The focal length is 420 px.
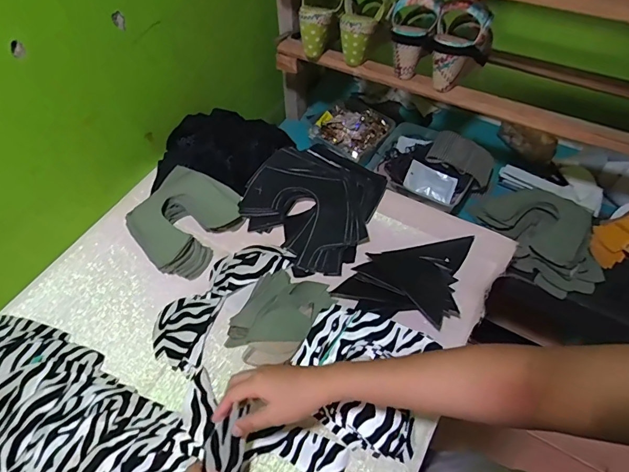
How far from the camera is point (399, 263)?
0.643m

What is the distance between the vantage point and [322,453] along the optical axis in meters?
0.521

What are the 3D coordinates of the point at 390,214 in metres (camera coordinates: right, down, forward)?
(0.128, -0.038, 0.719)

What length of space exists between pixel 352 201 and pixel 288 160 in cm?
14.5

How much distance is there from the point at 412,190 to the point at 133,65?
55.3 centimetres

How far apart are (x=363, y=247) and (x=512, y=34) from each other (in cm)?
64.1

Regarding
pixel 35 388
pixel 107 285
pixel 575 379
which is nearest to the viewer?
pixel 575 379

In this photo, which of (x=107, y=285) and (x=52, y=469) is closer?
(x=52, y=469)

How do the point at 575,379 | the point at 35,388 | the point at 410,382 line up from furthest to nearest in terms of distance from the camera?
the point at 35,388 → the point at 410,382 → the point at 575,379

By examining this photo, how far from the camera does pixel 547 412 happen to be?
35.7 centimetres

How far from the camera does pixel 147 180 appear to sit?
759 millimetres

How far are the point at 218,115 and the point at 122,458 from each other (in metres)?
0.600

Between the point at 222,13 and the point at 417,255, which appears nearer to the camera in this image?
the point at 417,255

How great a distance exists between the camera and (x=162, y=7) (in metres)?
0.663

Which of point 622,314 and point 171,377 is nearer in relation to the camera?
point 171,377

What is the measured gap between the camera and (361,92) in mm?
1145

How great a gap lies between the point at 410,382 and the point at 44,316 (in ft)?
1.742

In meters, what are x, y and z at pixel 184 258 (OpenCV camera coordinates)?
(-0.203, 0.034, 0.653)

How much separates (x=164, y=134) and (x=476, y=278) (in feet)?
1.955

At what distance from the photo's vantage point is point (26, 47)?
1.647ft

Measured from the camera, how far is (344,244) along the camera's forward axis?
0.671 metres

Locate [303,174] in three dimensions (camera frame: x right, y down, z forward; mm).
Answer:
(-19, -109, 734)

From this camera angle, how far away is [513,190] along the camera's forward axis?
2.969 feet
